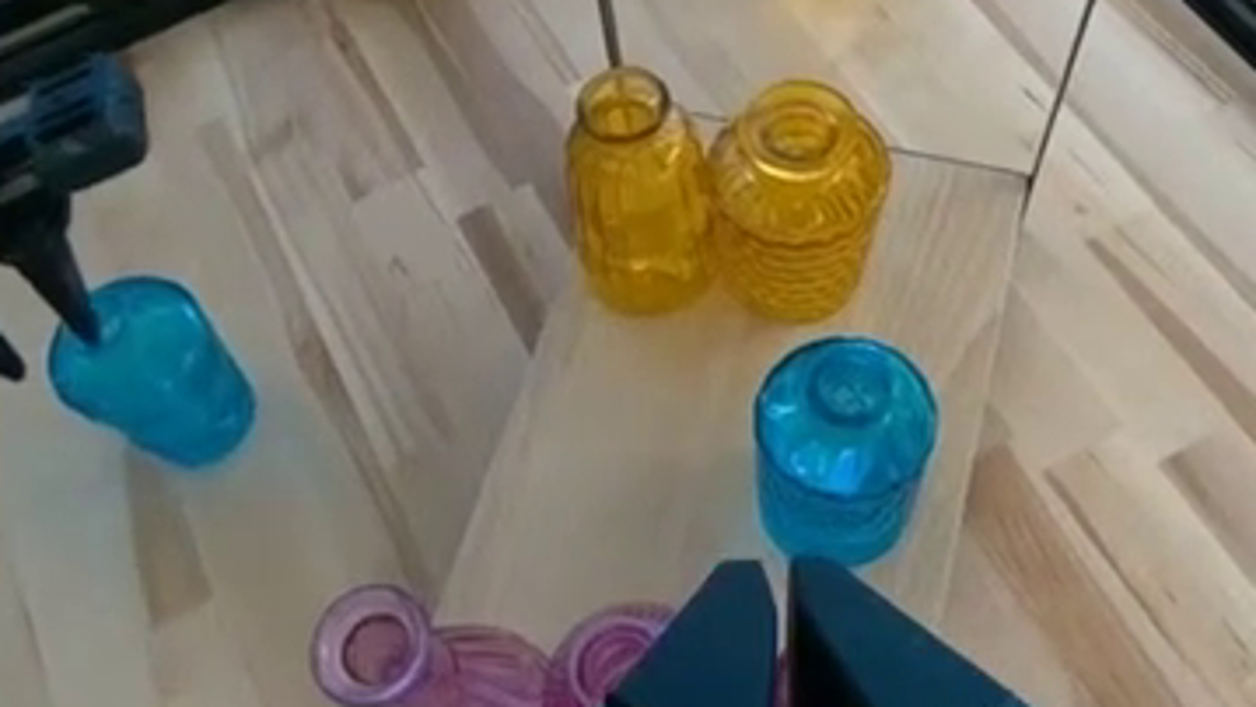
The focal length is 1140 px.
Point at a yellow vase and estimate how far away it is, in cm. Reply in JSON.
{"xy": [634, 148], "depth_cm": 43.4}
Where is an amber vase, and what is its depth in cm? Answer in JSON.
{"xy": [799, 152], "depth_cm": 42.9}
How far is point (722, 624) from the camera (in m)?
0.087
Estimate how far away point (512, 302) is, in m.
0.578
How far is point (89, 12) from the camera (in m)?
0.668
